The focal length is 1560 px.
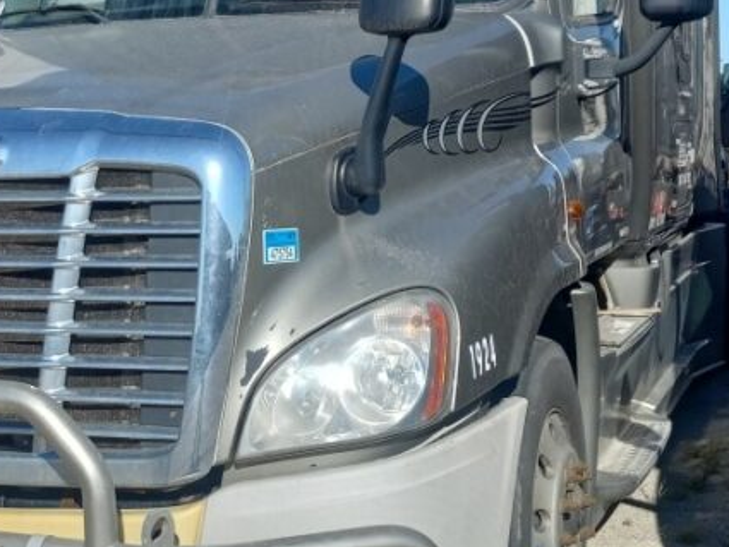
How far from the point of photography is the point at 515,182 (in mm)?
4481

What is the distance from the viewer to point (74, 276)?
3.54 meters

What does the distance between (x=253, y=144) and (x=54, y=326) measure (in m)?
0.62

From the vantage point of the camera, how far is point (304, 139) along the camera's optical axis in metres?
3.72

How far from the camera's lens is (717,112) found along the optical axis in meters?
9.48

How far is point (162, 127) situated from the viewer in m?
3.55

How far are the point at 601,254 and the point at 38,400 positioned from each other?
8.29 feet

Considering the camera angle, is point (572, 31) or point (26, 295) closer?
point (26, 295)

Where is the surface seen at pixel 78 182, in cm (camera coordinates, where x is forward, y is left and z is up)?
(353, 66, 21)

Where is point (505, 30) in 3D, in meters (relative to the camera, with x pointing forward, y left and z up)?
(4.69, -0.42, 0.74)

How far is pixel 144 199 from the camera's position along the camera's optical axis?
3.52m

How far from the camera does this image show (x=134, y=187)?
3554mm

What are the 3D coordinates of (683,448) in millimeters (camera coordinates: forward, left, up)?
(7607, -1515, -826)

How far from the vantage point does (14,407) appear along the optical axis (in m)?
3.28

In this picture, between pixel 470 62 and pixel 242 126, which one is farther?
pixel 470 62

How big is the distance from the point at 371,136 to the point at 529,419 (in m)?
0.91

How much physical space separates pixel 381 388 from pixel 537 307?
0.88 meters

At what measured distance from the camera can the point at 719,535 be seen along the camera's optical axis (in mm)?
6055

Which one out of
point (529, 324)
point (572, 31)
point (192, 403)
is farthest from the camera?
point (572, 31)

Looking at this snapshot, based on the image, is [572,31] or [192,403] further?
[572,31]

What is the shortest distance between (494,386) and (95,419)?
1.00 meters

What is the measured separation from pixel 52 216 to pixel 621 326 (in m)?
2.81

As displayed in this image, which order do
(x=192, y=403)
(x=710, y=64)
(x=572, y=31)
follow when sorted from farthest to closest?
(x=710, y=64) → (x=572, y=31) → (x=192, y=403)
